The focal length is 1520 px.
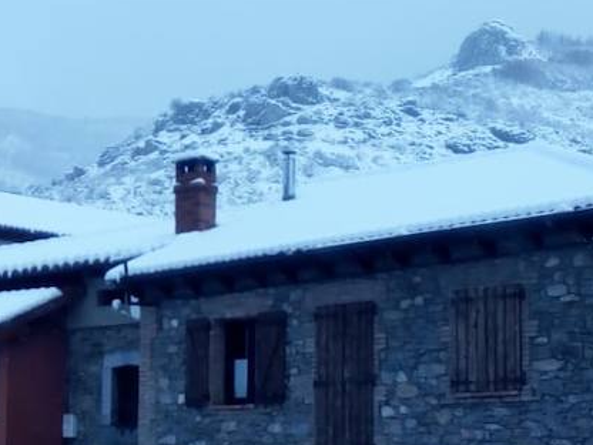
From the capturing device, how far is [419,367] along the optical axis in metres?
18.0

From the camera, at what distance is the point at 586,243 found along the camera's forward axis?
16.9 metres

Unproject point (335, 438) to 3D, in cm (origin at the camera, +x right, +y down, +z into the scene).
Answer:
(47, 264, 1866)

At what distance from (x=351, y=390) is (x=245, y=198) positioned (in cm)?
5375

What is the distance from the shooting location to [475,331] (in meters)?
17.6

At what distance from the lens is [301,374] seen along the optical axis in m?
19.2

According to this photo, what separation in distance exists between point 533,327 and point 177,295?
5.65m

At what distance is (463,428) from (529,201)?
267 cm

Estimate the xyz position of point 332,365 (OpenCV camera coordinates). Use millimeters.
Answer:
(441, 1766, 18846)

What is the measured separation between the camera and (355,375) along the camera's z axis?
18.6 m

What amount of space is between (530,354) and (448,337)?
1.14 metres

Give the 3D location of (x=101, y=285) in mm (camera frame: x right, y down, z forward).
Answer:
(-2943, 958, 22922)

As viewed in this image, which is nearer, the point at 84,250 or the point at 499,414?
the point at 499,414

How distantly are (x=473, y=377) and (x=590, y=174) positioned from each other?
2.72 meters

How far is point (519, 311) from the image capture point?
56.7 feet

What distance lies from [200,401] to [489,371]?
4.48 meters

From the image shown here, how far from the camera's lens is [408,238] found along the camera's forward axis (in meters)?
17.7

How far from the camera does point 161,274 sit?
20.3 m

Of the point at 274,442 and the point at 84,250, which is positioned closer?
the point at 274,442

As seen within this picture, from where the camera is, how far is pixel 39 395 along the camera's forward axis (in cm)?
2290
